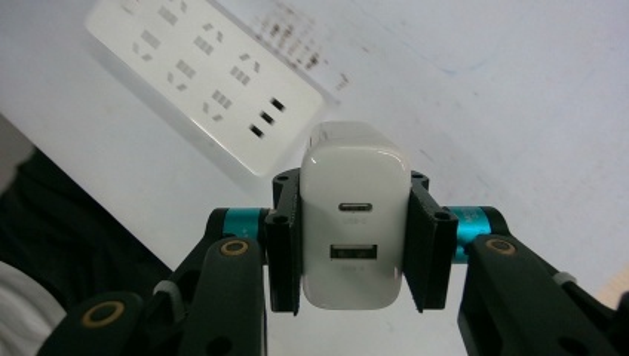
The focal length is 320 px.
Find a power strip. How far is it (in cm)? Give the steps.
Position in the image: (248, 100)
Opposite edges: (172, 103), (238, 25)
Size in the image = √((238 - 172)² + (103 - 25)²) = 102 px
Real size ≈ 8.6 cm
Distance from the camera = focal length × real size / size in the image = 320 × 8.6 / 102 = 27.0 cm
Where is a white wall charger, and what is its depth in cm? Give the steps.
Position in the image: (355, 174)
Opposite edges: (303, 215), (405, 215)
Size in the image = 405 - 303 = 102 px
Real size ≈ 2.9 cm
Distance from the camera = focal length × real size / size in the image = 320 × 2.9 / 102 = 9.1 cm
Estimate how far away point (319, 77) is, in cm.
28.6
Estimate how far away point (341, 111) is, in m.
0.284
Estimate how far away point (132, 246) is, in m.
0.423
